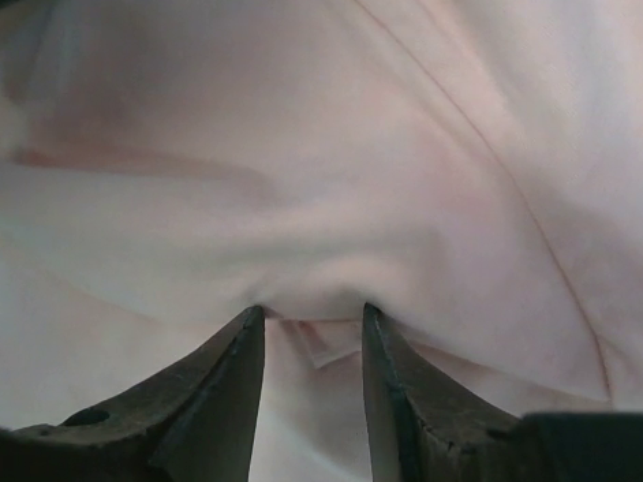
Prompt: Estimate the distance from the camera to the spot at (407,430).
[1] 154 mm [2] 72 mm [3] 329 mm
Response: 2

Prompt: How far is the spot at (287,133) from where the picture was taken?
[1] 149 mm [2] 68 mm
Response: 1

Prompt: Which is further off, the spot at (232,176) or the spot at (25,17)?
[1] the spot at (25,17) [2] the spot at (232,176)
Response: 1

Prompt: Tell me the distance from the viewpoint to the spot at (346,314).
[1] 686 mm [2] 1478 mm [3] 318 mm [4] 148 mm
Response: 4

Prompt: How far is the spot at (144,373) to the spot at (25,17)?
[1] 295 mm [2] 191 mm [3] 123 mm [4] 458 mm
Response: 3

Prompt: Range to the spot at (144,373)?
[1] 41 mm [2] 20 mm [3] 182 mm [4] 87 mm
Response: 3

